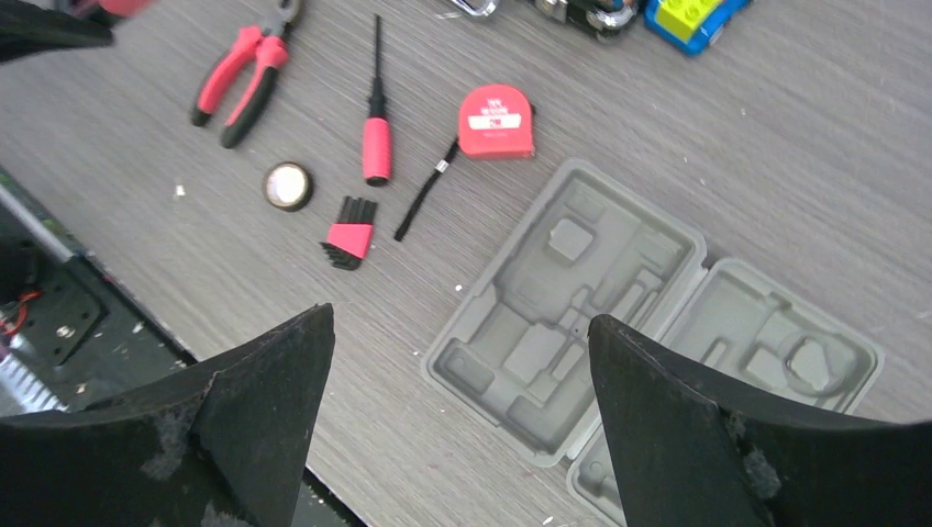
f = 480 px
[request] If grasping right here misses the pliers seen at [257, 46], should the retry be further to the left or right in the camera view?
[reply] Left.
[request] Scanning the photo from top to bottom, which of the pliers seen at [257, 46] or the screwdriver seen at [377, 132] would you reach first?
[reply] The pliers.
